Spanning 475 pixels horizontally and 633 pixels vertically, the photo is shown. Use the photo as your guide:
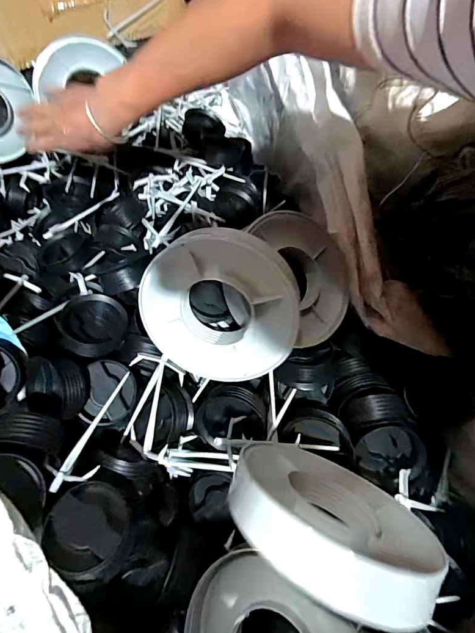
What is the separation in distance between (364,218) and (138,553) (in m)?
0.417

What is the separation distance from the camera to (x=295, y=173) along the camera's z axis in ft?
1.866

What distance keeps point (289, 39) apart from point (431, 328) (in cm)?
34.3

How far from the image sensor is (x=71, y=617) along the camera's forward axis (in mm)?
273

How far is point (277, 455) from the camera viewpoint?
0.371 meters

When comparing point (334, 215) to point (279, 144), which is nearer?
point (334, 215)

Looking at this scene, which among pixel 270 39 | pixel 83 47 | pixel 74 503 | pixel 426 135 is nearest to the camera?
pixel 270 39

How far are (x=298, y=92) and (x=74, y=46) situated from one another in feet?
1.150

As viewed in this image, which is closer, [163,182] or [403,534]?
[403,534]

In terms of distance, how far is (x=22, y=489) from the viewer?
33.1cm

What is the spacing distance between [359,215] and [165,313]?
262 millimetres

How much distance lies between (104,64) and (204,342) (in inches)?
19.01

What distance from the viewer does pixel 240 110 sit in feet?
2.188

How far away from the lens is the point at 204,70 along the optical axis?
30.4 centimetres

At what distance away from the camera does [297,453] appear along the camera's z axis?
0.385m

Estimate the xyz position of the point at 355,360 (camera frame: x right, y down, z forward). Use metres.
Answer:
(0.140, 0.049, 0.455)

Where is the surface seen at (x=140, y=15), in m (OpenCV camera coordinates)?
(-0.156, -0.489, 0.518)

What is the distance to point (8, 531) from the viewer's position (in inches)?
11.31

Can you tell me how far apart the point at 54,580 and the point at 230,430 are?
7.77 inches

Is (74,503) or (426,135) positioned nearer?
(74,503)

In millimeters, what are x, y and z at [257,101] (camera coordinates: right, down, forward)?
(35, -386, 603)

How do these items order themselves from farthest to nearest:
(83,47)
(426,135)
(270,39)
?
1. (83,47)
2. (426,135)
3. (270,39)

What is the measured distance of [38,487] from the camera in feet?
1.109
